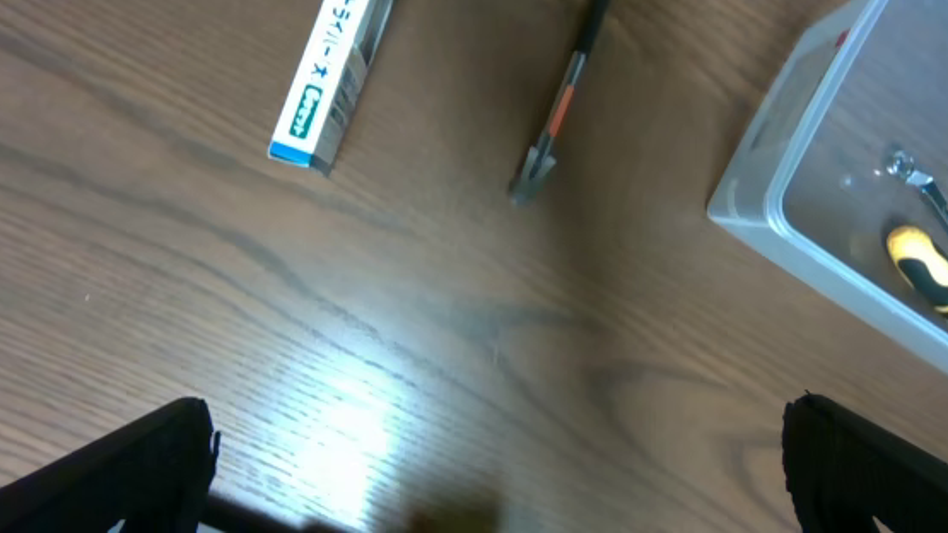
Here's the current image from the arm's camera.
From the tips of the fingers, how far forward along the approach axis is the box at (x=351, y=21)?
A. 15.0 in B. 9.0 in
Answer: B
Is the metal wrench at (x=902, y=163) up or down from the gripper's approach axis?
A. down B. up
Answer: A
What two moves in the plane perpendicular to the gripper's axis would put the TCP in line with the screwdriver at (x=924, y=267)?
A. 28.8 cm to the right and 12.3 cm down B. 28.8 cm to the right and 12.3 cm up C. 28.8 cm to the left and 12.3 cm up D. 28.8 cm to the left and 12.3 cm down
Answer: A
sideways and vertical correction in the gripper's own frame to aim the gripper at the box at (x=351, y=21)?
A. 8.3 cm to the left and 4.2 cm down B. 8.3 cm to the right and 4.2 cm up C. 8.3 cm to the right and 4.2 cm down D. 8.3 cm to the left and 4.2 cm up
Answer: D
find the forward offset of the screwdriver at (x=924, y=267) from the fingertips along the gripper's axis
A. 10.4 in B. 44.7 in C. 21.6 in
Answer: A
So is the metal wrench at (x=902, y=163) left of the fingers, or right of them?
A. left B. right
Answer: B
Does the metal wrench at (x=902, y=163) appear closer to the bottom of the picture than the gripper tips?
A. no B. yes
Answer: A
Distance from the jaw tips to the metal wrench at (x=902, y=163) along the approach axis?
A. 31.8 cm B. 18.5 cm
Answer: A
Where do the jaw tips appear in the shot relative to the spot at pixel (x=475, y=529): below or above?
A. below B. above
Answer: B
